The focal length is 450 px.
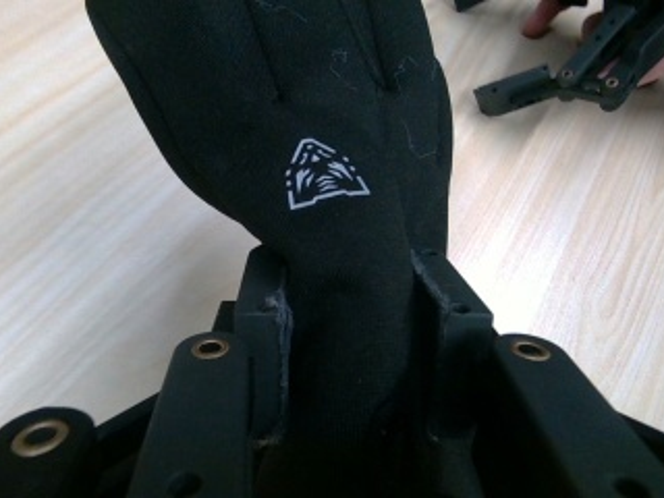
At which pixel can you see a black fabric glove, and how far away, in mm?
(320, 135), 91 mm

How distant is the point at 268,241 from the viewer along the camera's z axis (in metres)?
0.09

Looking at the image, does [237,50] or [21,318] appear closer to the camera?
[237,50]

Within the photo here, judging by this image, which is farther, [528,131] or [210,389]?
[528,131]

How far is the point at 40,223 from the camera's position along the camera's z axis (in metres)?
0.19

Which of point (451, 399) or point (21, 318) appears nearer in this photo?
point (451, 399)

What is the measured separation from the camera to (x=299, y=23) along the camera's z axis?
0.09 meters

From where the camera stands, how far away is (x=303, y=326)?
8.6 centimetres

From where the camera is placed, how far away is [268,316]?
2.97 inches

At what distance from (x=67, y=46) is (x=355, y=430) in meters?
0.25

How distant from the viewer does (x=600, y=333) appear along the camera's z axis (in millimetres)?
254

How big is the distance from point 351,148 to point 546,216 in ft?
0.72

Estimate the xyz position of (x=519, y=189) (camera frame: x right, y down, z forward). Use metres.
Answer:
(0.111, -0.035, 0.275)

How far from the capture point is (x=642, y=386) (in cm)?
24.9

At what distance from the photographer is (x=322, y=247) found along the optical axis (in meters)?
0.09

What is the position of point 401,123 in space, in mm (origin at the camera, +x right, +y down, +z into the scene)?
(16, -30, 109)

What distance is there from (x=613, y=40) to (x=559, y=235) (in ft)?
0.35
